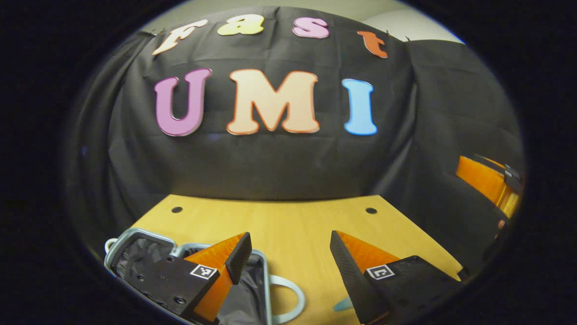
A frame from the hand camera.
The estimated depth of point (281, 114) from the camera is 56.3 cm.
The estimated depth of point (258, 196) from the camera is 68.0 cm.
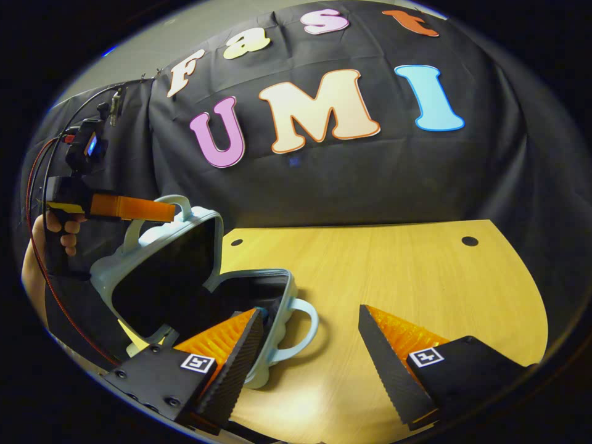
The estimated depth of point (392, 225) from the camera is 65.6 cm.
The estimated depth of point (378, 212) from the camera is 66.8 cm.
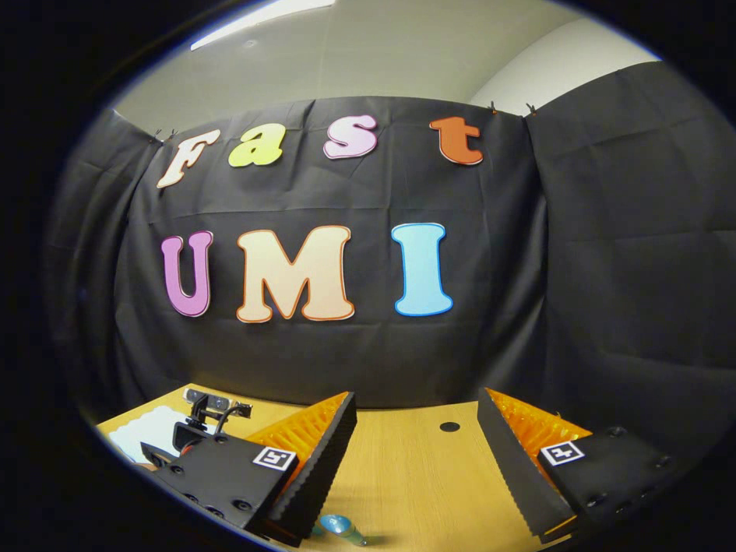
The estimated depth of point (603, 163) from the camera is 46.1 cm.
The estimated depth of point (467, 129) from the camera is 82.7 cm.
